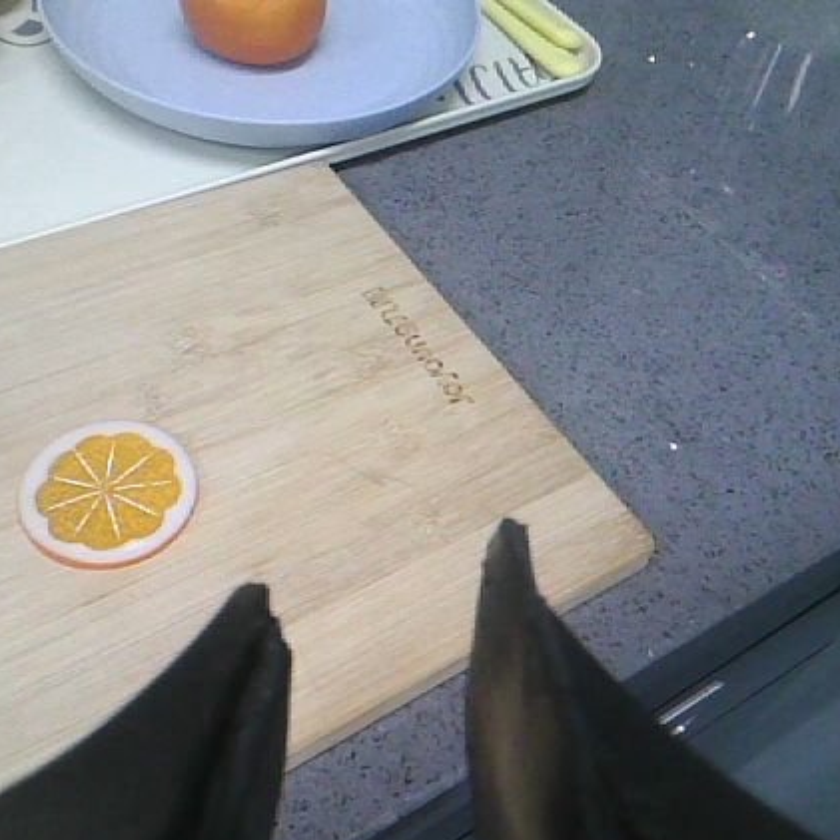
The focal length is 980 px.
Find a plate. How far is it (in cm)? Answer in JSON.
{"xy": [384, 58], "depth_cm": 53.4}
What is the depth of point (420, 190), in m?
0.471
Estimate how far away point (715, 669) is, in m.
0.377
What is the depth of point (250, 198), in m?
0.432
